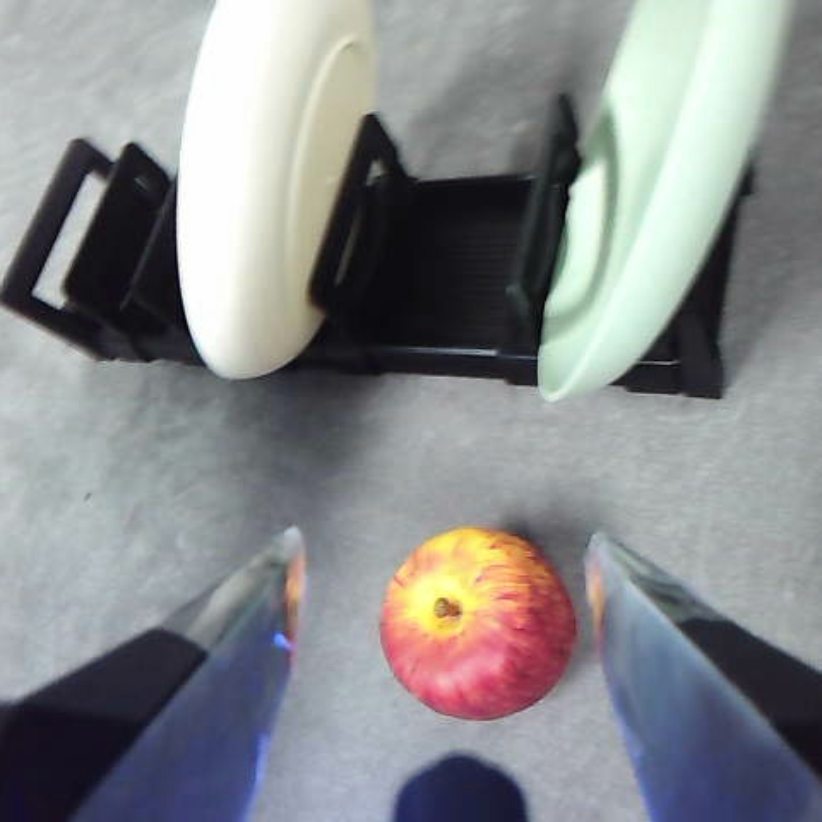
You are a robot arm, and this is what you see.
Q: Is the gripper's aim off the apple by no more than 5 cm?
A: No.
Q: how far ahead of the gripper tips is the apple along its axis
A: Around 11.5 cm to go.
